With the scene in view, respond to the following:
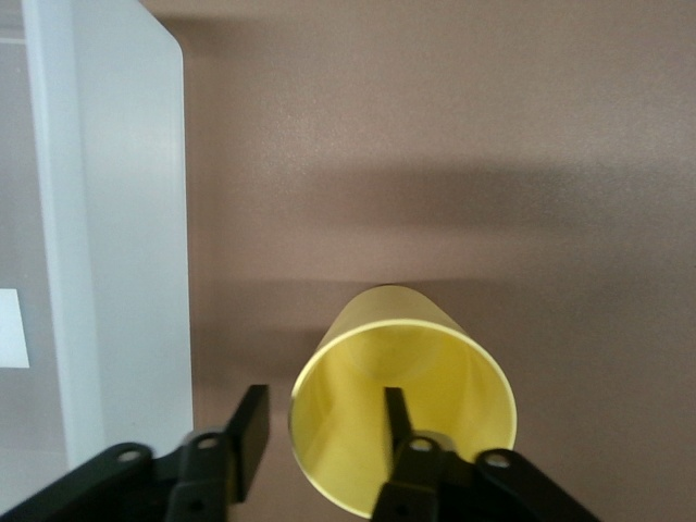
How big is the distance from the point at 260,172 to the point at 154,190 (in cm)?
5.0

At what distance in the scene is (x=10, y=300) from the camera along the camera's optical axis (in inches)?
8.83

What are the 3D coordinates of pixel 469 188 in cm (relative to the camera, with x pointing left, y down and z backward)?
(-5.7, -3.7, -20.3)

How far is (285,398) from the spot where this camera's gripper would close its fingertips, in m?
0.07

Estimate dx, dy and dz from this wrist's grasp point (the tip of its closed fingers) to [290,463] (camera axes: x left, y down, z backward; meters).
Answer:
(0.024, 0.051, -0.075)

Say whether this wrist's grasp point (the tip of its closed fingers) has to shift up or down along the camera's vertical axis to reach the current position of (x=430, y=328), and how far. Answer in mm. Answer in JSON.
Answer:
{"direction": "up", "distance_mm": 31}

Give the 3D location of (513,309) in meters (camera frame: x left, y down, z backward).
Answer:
(-0.083, 0.022, -0.215)

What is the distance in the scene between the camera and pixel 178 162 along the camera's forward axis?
19.8 centimetres

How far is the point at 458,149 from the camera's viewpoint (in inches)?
7.86

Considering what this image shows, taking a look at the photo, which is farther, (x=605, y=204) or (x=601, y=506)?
(x=601, y=506)

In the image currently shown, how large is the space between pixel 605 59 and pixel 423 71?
0.08m

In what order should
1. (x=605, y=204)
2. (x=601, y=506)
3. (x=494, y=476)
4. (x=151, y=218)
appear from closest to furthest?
(x=494, y=476)
(x=151, y=218)
(x=605, y=204)
(x=601, y=506)

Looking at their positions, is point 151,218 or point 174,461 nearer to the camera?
point 174,461

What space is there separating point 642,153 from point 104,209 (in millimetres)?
229

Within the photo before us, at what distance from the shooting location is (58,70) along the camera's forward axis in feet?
0.36

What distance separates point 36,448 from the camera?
24.3 centimetres

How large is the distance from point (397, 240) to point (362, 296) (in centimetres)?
3.3

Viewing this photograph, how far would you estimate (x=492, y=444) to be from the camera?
5.71 inches

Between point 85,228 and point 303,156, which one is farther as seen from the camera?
point 303,156

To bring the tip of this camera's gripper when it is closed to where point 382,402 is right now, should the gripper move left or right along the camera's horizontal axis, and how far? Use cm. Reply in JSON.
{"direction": "right", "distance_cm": 2.5}

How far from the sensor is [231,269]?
21.6 centimetres

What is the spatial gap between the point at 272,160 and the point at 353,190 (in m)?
0.04

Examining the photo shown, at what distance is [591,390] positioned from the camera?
223mm

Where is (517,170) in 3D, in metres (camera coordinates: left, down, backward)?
(-0.079, -0.046, -0.201)

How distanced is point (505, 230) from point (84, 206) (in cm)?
17.6

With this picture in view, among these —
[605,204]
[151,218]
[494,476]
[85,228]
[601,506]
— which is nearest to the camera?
[494,476]

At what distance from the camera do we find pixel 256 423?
0.470 feet
